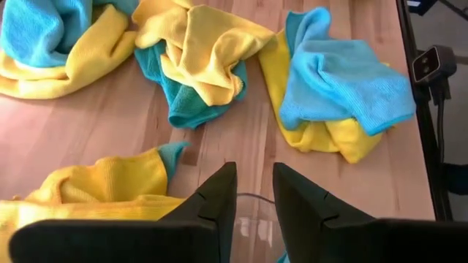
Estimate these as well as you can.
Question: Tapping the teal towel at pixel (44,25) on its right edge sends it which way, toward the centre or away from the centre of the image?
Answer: away from the centre

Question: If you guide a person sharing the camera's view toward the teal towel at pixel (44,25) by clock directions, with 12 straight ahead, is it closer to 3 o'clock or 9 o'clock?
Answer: 9 o'clock

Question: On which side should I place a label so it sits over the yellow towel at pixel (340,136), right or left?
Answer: right

